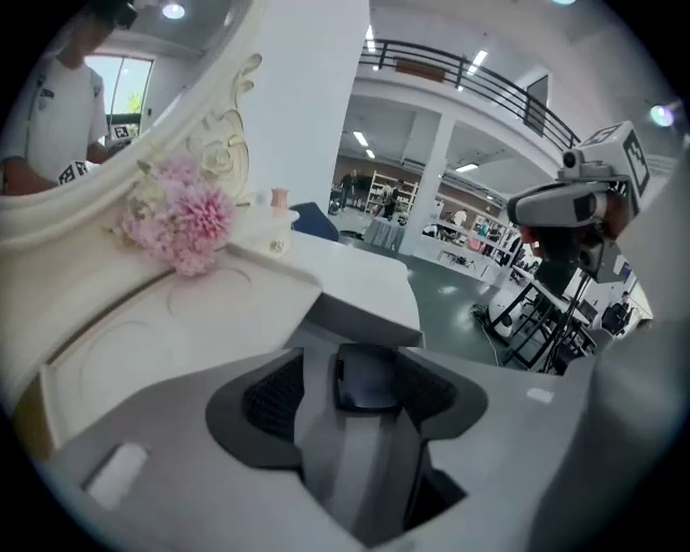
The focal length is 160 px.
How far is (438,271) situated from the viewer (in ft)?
8.680

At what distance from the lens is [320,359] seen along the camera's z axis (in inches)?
6.60

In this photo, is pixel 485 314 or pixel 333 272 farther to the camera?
pixel 485 314

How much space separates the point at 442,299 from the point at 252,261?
2167 mm

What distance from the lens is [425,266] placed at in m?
2.641

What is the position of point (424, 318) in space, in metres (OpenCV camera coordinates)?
(0.748, 0.456, 1.493)

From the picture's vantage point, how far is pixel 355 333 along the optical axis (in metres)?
0.184

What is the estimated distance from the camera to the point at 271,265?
16.9 cm

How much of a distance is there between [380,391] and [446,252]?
3625 millimetres

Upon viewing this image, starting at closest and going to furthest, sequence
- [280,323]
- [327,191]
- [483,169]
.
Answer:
[280,323]
[327,191]
[483,169]

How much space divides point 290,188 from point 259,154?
0.680ft

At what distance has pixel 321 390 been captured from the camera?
139mm

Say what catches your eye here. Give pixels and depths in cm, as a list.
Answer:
- dark compact (364, 377): 14.3 cm

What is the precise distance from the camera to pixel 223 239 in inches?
5.17

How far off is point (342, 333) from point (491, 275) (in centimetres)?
425.7

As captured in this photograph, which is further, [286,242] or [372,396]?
[286,242]

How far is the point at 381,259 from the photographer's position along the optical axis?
17.85 inches

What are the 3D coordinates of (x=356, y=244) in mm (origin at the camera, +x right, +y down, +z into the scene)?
(138, -499, 2821)
